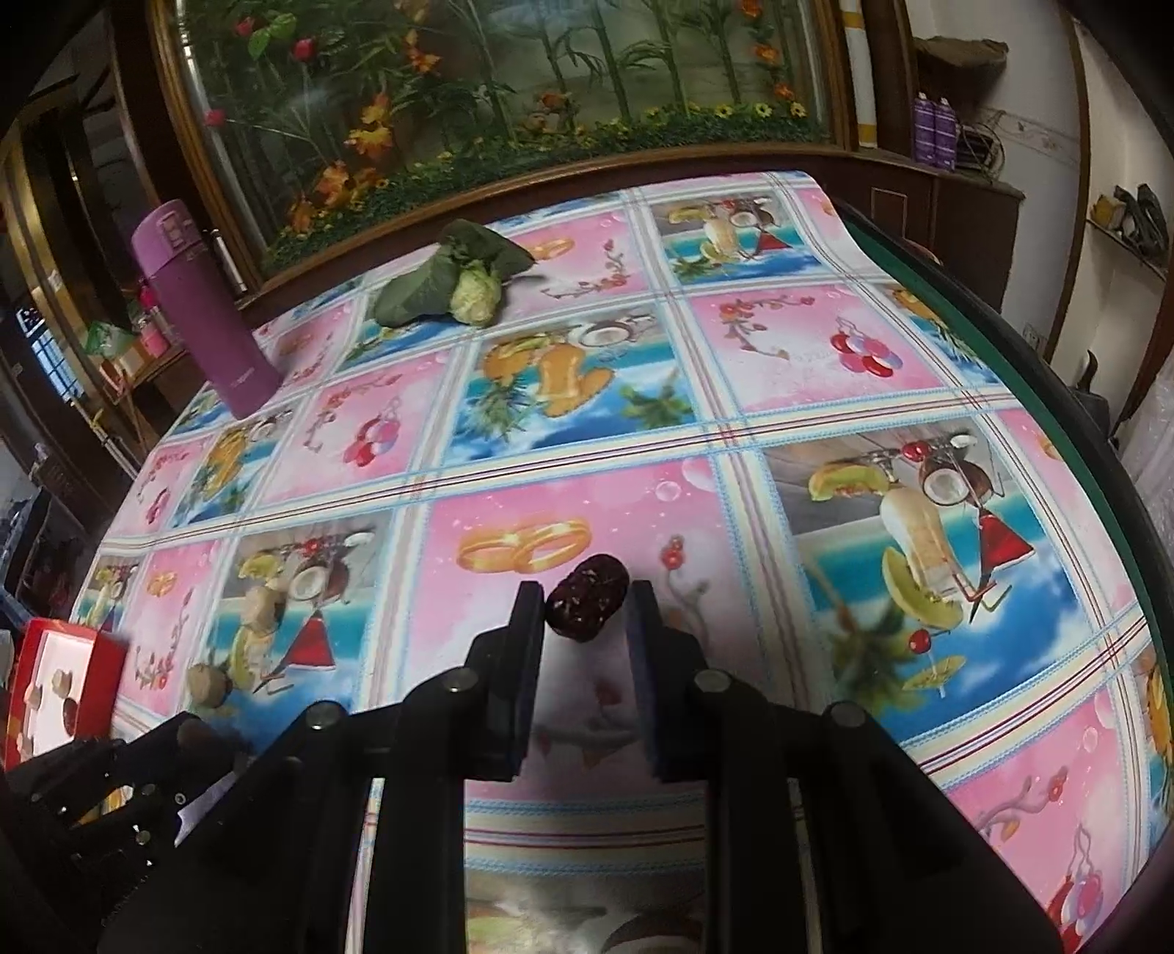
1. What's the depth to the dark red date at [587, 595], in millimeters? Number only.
127
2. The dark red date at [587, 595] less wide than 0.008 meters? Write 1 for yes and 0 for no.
0
